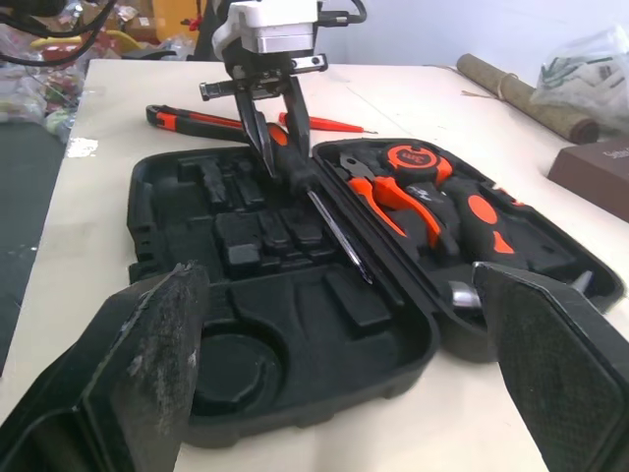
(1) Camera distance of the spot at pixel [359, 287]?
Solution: roughly 22.9 centimetres
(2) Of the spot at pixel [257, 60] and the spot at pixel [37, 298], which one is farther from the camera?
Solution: the spot at pixel [257, 60]
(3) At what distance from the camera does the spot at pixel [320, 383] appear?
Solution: roughly 17.7 centimetres
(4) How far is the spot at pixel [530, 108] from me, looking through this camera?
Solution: roughly 59.7 centimetres
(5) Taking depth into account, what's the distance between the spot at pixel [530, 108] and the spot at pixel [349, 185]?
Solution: roughly 46.0 centimetres
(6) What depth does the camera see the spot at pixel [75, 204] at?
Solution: roughly 30.3 centimetres
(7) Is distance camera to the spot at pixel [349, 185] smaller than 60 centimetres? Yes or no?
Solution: yes
